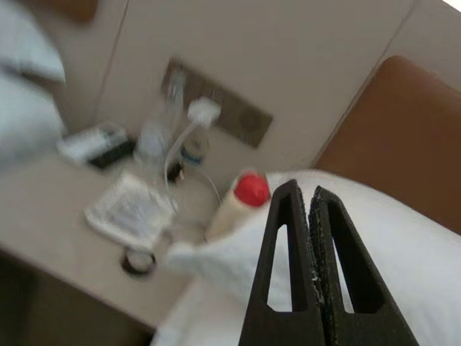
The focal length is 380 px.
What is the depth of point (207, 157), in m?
1.00
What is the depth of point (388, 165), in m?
0.88
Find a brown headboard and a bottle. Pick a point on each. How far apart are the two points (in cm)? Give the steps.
Brown headboard: at (422, 145), depth ~ 84.7 cm
Bottle: at (162, 123), depth ~ 92.5 cm
Offset across the image ~ 60.8 cm
Depth offset = 92.5 - 84.7 = 7.8 cm
Distance = sqrt(offset across the image**2 + depth offset**2) = sqrt(60.8**2 + 7.8**2) = 61.3 cm
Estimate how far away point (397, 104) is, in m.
0.82
